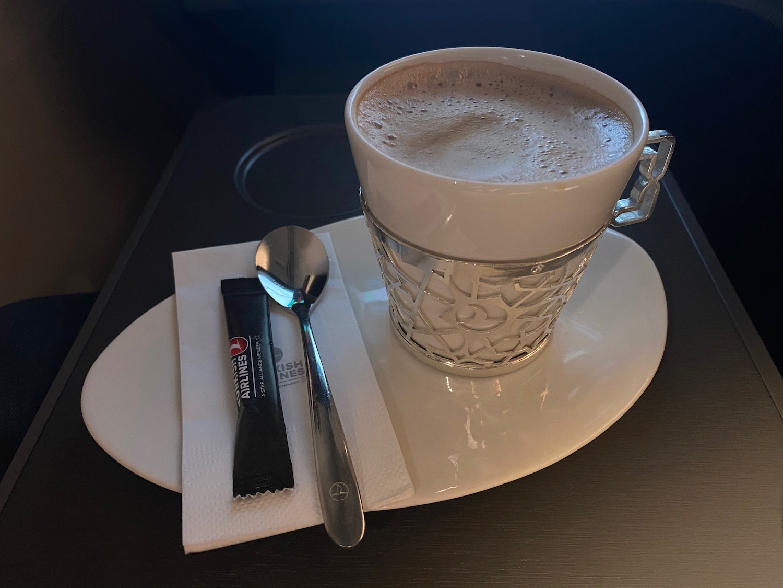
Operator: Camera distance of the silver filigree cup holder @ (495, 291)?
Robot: It's 0.20 metres away.
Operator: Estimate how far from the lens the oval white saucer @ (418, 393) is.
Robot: I'd estimate 0.23 metres.
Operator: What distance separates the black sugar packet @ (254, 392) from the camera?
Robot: 0.22 metres from the camera.
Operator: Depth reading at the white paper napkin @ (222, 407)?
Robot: Roughly 0.22 metres from the viewpoint.
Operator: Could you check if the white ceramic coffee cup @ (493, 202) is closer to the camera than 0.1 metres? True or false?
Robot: False
